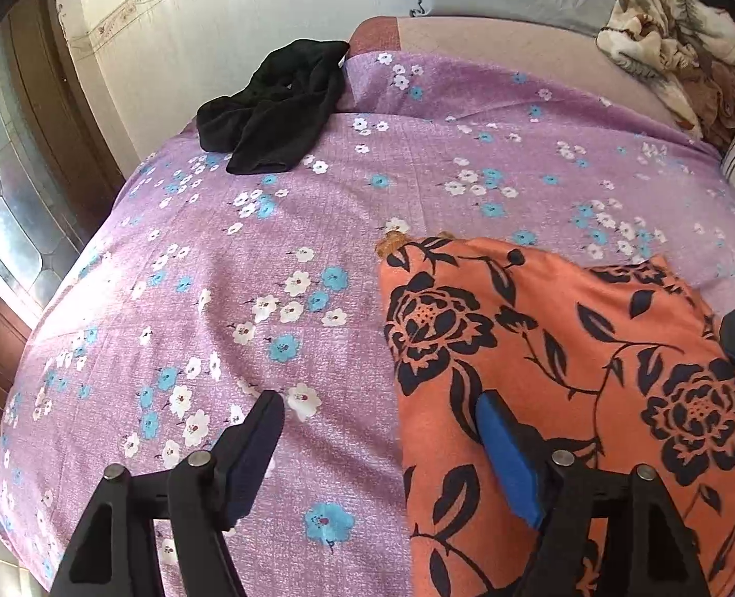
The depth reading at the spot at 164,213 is 40.3 centimeters.
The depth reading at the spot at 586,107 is 37.2 centimeters.
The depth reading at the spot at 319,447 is 16.4 centimeters.
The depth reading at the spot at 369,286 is 24.6 centimeters.
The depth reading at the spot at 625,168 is 32.4 centimeters.
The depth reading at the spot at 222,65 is 63.2 centimeters.
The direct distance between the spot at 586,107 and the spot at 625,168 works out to 14.2 centimeters.
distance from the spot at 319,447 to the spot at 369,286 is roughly 12.7 centimeters
